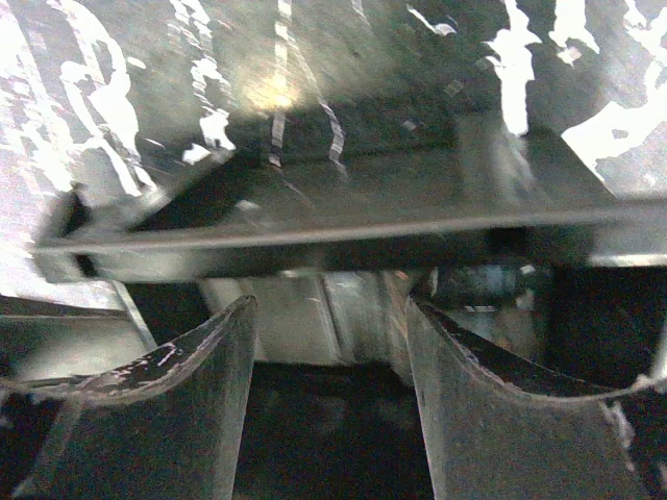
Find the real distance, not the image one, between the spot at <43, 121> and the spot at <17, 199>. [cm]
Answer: 5
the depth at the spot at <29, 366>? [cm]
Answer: 17
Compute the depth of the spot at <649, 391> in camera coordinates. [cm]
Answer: 4
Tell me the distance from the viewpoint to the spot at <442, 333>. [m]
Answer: 0.10
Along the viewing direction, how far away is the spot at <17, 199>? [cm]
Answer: 20
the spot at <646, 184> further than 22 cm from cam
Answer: no
